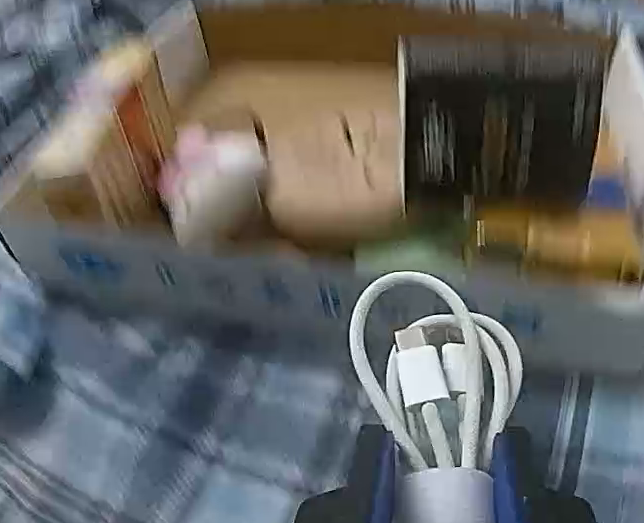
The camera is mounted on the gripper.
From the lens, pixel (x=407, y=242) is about 21.3cm away.
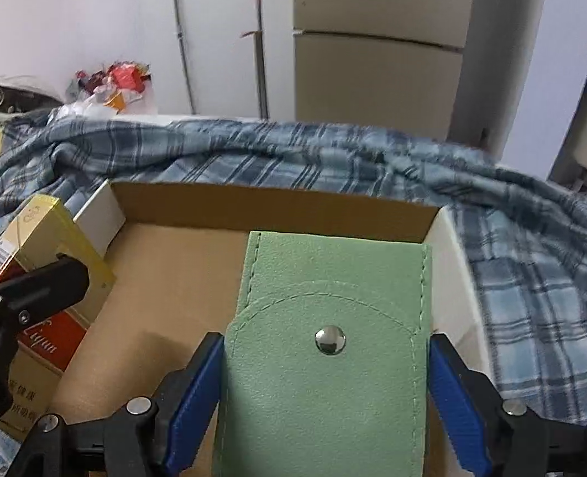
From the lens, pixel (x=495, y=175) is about 25.2cm away.
